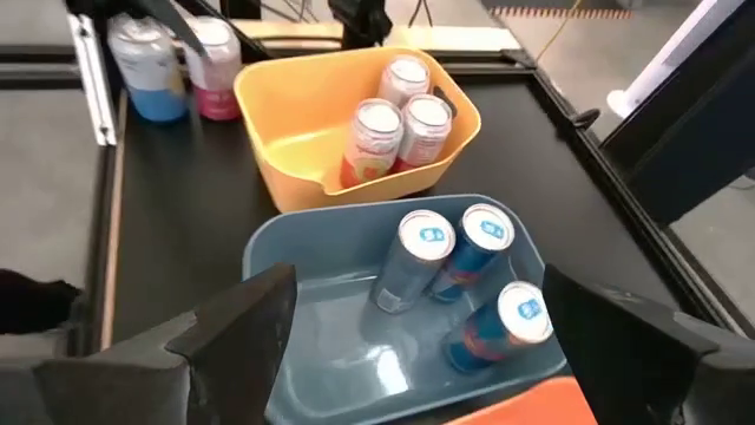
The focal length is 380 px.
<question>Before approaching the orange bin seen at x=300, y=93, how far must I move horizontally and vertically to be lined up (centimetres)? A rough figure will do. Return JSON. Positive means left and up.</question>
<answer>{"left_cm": 12, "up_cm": 3}</answer>
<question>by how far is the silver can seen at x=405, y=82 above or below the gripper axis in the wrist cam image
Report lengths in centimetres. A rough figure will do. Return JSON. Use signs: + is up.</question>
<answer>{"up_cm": 4}</answer>
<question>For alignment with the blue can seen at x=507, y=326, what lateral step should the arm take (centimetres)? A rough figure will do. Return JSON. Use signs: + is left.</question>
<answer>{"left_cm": -9}</answer>
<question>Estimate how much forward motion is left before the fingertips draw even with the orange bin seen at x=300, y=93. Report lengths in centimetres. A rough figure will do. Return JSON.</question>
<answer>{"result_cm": 43}</answer>
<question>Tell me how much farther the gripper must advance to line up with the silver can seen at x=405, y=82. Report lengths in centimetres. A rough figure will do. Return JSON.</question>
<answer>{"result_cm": 42}</answer>
